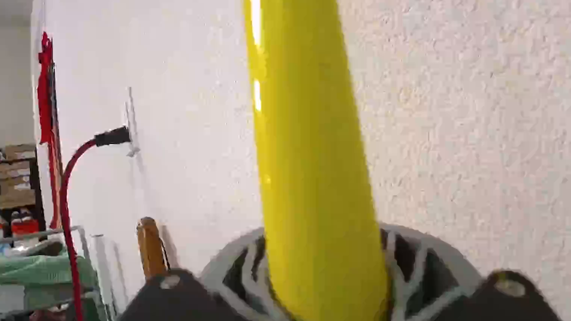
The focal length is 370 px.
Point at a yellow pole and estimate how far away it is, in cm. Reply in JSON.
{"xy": [327, 268], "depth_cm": 7.5}
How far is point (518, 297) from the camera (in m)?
0.070
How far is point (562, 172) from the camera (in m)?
0.168
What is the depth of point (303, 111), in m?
0.086
